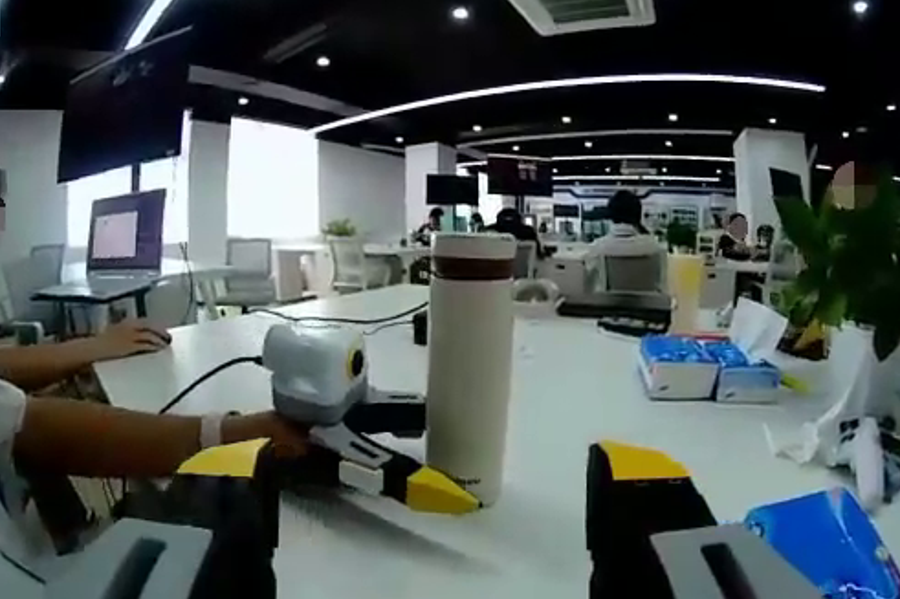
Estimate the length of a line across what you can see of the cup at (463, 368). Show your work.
Actual size ~ 6.1 cm
Edges: (428, 368), (512, 370)
Apparent size = sqrt((512 - 428)**2 + (370 - 368)**2) = 84 px
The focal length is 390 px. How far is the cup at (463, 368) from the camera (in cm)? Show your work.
Distance from the camera = focal length * actual size / apparent size = 390 * 6.1 / 84 = 28.3 cm
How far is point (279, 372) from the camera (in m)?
0.286
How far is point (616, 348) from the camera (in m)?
0.682
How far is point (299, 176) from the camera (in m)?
5.657
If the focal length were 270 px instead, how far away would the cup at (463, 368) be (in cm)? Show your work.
Distance from the camera = focal length * actual size / apparent size = 270 * 6.1 / 84 = 19.6 cm
